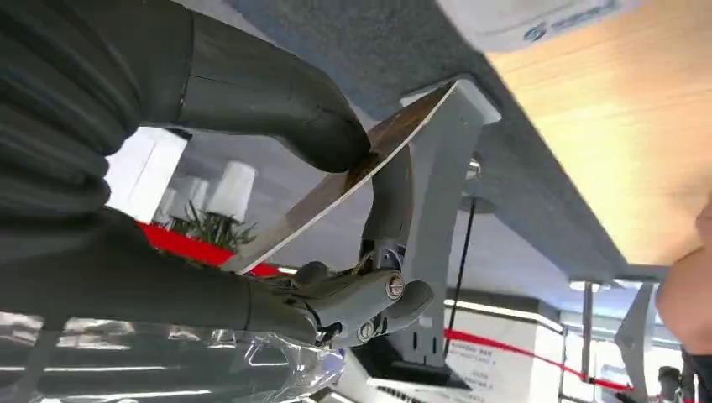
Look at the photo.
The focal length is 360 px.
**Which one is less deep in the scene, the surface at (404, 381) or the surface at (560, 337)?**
The surface at (404, 381)

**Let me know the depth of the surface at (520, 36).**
0.5 feet

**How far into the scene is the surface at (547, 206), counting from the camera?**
7.4 feet

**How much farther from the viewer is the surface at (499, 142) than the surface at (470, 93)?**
1.1 feet

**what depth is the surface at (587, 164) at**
1.0 feet

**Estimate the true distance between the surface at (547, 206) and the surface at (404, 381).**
5.5 feet

